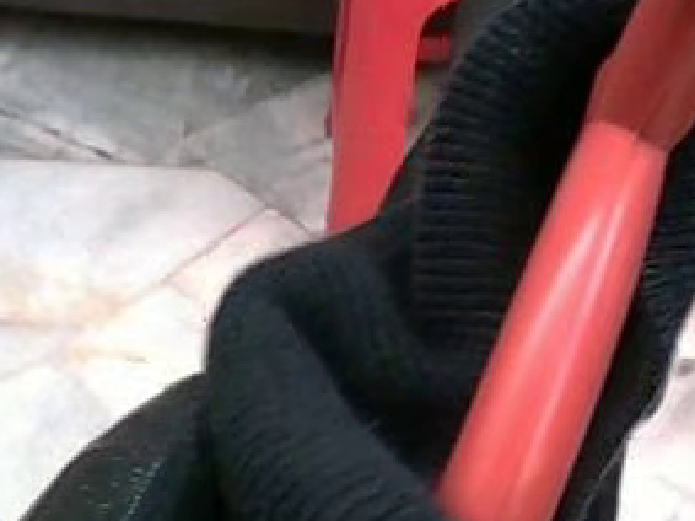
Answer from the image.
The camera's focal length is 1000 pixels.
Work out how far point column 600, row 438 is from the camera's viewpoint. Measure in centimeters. 8.8 cm
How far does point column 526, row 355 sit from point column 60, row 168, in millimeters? 1113 mm
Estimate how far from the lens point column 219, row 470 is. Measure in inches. 2.9 in
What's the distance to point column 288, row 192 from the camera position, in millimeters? 1123 mm
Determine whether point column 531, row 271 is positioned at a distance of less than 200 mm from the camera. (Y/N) Y
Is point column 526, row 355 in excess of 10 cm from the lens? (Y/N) N
